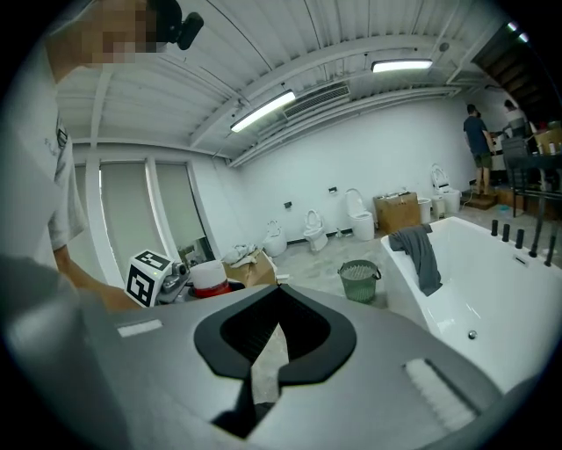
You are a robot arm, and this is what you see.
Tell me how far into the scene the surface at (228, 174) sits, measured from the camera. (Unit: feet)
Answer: 10.2
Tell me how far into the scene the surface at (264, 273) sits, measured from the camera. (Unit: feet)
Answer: 4.2
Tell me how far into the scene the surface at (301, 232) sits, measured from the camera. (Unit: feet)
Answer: 10.5
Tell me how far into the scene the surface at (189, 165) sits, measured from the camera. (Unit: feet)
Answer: 7.5
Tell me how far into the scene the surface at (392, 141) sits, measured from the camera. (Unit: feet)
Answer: 6.6
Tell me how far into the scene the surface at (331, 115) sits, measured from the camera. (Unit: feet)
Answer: 6.9
